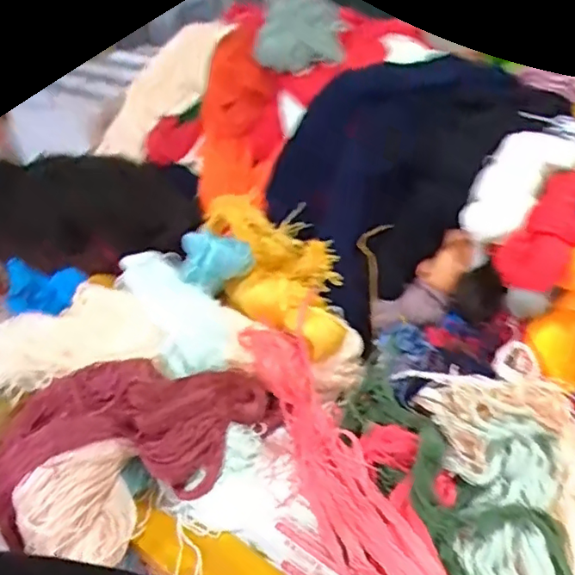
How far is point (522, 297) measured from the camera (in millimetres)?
622

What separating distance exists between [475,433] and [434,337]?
130 millimetres

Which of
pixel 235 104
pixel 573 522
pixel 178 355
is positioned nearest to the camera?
pixel 573 522

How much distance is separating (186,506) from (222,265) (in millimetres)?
277

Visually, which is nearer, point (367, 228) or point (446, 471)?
point (446, 471)

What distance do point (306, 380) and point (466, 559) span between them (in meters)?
0.244

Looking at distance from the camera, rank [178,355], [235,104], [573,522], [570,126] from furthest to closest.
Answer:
1. [235,104]
2. [570,126]
3. [178,355]
4. [573,522]

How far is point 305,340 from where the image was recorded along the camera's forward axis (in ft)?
2.224

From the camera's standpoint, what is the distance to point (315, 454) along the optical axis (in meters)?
0.625

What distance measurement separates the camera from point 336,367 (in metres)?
0.684

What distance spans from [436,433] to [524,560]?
124 millimetres

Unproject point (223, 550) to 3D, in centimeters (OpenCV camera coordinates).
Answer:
(-5.9, 24.3, 54.8)

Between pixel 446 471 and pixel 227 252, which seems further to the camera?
pixel 227 252

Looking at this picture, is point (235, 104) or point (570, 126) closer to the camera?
point (570, 126)

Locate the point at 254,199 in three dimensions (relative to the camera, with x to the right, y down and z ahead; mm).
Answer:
(-49, -129, 867)

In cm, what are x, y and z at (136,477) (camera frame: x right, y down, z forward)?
(-15.5, 19.5, 60.7)

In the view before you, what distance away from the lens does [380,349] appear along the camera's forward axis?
0.689 m

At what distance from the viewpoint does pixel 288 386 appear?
0.668 m

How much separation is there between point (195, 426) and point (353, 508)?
17.0 cm

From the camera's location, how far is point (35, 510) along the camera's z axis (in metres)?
0.526

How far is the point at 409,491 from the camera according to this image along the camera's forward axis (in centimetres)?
54.9

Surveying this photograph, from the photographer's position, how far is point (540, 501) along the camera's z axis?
53.8 cm

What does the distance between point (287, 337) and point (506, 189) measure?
29.6 cm
